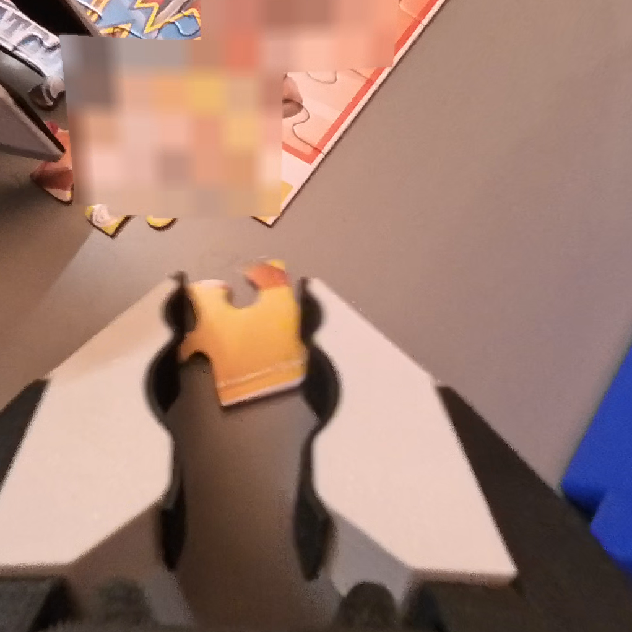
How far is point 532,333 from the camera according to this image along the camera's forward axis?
16.7 centimetres

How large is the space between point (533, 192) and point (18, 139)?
167 mm

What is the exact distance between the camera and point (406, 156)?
18.0cm

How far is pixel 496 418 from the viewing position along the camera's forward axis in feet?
0.52

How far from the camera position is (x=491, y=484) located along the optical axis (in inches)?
3.08

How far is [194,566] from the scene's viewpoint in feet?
0.44

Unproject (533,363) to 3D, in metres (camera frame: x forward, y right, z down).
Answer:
(0.164, 0.064, 0.015)

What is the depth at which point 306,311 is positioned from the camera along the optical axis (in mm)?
125

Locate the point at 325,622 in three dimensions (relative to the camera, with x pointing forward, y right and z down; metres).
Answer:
(0.135, 0.001, 0.083)

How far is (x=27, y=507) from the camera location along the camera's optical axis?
6.4cm

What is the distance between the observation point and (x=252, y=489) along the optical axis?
0.466ft

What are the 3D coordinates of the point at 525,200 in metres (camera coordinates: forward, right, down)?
(0.180, 0.067, -0.038)

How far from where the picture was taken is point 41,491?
2.62 inches
